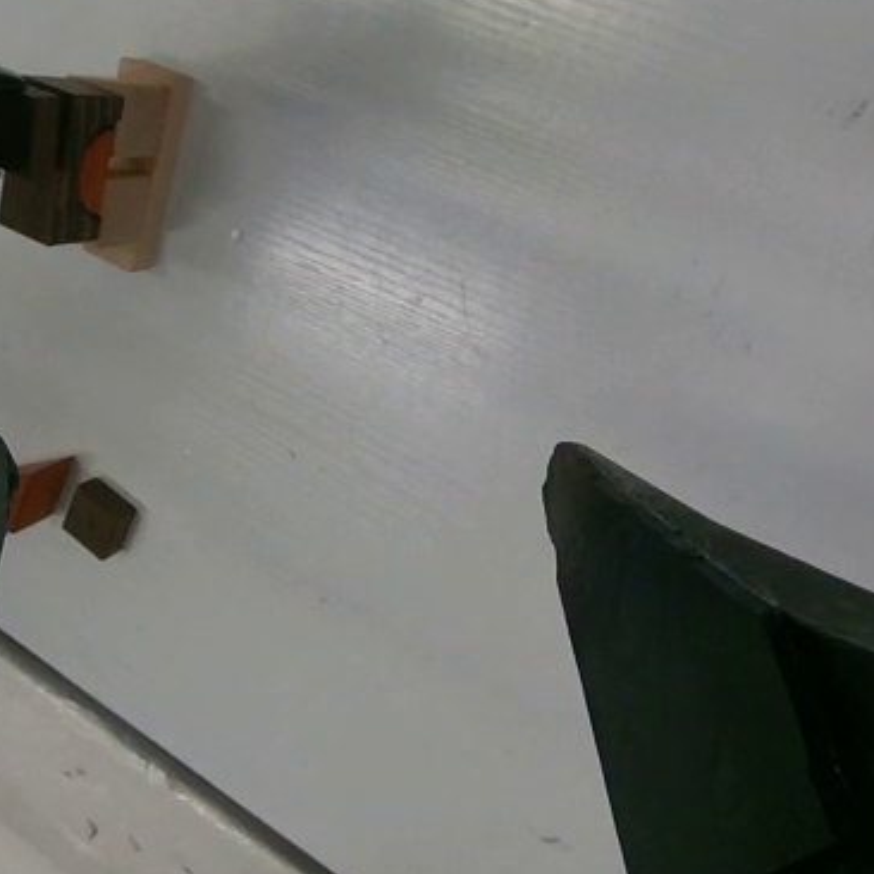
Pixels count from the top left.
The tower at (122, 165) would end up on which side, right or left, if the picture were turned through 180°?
right
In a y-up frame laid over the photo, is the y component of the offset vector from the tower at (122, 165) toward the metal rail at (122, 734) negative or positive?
negative
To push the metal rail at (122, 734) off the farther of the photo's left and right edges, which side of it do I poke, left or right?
left
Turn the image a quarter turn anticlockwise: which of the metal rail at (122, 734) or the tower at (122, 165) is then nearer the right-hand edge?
the metal rail
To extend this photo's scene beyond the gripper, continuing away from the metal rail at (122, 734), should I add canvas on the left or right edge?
right
